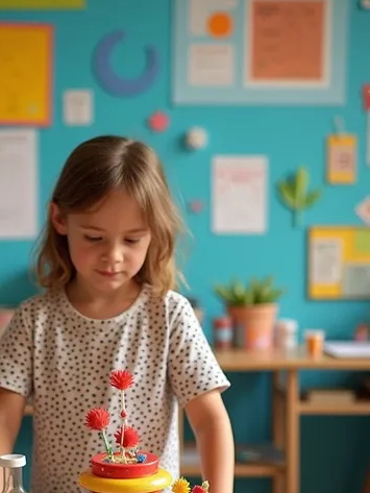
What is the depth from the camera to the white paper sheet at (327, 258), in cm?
326.6
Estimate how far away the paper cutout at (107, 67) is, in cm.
320.1
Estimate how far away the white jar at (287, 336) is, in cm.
311.7
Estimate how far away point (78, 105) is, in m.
3.209
